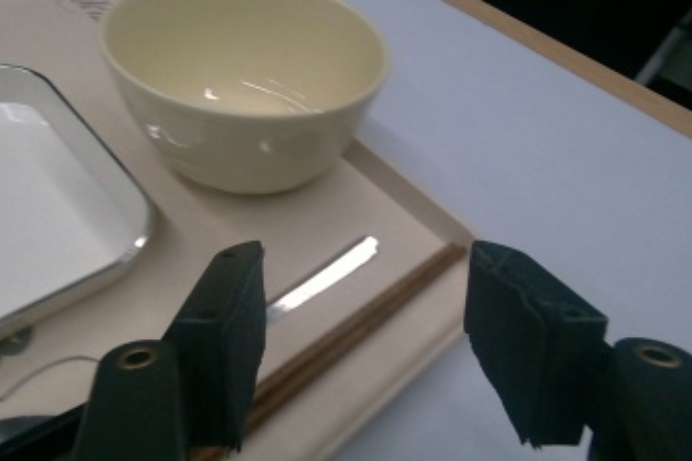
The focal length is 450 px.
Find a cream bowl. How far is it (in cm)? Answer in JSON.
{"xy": [250, 77], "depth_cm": 26.0}
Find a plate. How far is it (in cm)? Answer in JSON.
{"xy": [23, 215], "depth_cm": 19.4}
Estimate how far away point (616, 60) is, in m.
1.584
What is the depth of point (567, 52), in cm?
43.9
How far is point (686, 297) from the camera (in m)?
0.228
